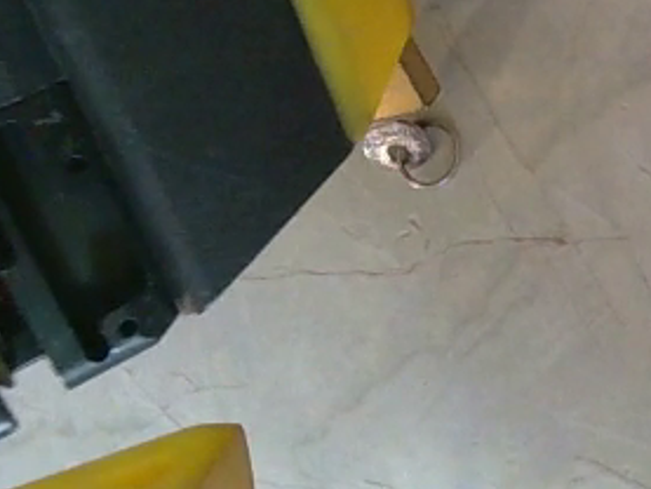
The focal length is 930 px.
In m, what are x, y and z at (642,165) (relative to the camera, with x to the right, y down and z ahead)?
(0.063, -0.015, 0.176)

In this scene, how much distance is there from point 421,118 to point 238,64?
7.8 cm

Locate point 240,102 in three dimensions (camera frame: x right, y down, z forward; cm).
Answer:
(-1.2, -2.1, 13.5)

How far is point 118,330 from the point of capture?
0.453 ft

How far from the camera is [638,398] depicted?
0.182 metres

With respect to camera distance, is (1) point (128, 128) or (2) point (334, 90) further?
(2) point (334, 90)

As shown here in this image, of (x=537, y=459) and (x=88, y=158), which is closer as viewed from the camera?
(x=88, y=158)

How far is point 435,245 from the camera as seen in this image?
8.10 inches

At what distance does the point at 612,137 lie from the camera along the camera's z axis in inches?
7.07

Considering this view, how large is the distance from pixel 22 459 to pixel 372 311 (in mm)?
133

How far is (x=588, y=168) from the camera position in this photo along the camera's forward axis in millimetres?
183

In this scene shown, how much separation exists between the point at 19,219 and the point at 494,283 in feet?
0.339

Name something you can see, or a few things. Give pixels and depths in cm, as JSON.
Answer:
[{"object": "padlock", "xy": [424, 76], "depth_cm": 19.8}, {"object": "key", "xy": [400, 144], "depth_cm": 20.7}]

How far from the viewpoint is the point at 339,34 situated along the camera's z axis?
0.477 feet

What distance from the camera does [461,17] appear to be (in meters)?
0.196

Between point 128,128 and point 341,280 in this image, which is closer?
point 128,128

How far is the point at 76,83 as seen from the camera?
0.124 meters

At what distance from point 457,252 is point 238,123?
8.1 centimetres
